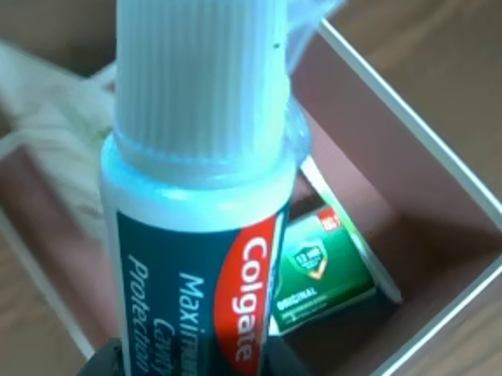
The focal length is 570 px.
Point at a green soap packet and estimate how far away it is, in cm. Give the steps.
Pixel: (326, 281)
Edge pixels: (293, 222), (331, 310)
Size in pixels = sqrt((331 - 293)^2 + (310 - 222)^2) = 96 px
Actual size ≈ 5.2 cm
Distance from the camera = focal length * actual size / size in pixels = 570 * 5.2 / 96 = 30.9 cm
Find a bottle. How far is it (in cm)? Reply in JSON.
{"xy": [199, 159], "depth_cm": 5.7}
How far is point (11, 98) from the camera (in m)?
0.172
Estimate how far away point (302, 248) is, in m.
0.317
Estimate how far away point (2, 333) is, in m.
0.332
